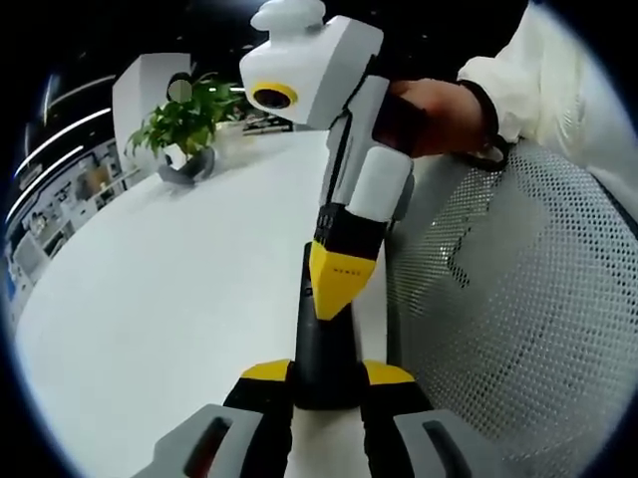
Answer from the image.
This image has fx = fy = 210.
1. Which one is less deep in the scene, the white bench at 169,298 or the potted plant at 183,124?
I'd say the white bench.
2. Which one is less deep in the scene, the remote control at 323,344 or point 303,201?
I'd say the remote control at 323,344.
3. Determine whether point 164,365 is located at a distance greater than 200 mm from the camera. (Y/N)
N
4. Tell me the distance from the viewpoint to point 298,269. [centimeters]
Point 298,269 sits about 19.6 cm away.
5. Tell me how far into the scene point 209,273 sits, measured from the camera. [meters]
Depth: 0.192 m.
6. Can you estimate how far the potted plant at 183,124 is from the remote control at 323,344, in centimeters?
63.5 cm or so.
